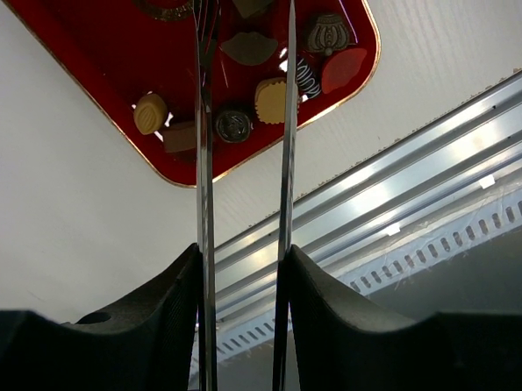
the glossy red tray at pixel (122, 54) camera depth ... 0.218 m
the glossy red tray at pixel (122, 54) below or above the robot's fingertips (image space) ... Above
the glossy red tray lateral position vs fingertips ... Left: 0.077 m
